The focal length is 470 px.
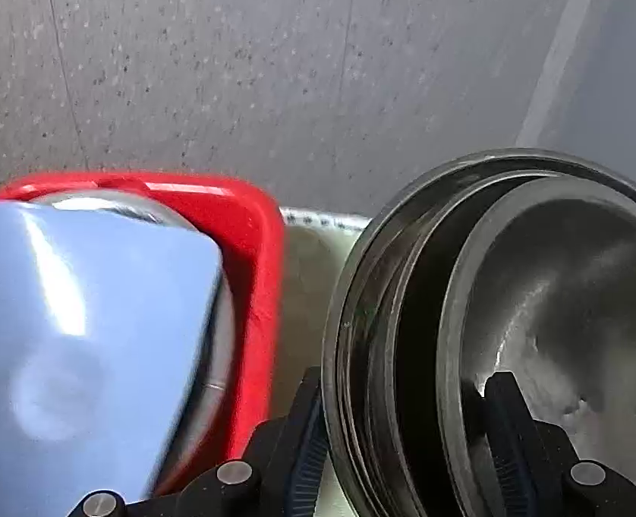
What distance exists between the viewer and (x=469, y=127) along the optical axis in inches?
47.59

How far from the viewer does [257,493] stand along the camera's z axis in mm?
78

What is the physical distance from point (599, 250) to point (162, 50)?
1.01m

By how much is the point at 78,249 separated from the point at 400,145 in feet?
3.49

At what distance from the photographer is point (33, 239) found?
27.9 cm

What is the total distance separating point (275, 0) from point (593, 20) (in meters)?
0.76

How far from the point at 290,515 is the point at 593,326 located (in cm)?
12.6

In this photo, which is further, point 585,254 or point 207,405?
point 207,405

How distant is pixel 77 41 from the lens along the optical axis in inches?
33.97

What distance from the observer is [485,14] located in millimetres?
958

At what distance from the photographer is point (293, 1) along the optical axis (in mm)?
899

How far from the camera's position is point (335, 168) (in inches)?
49.40

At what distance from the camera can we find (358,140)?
3.932 ft

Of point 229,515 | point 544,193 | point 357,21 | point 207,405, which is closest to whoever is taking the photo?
point 229,515

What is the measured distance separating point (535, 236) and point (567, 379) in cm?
5.4

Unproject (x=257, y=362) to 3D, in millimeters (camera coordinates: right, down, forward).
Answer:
(-30, 49, 222)

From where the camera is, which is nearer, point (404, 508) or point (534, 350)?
point (404, 508)

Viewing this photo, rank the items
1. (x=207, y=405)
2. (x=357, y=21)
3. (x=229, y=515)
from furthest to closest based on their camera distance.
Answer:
(x=357, y=21) > (x=207, y=405) > (x=229, y=515)

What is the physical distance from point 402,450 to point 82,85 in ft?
3.63

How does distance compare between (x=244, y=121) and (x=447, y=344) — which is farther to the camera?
(x=244, y=121)

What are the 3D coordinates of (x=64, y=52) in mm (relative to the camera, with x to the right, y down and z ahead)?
(-585, -441, 874)

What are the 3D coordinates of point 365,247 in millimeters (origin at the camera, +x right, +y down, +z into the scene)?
(13, -3, 135)

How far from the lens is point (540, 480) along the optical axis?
0.07m
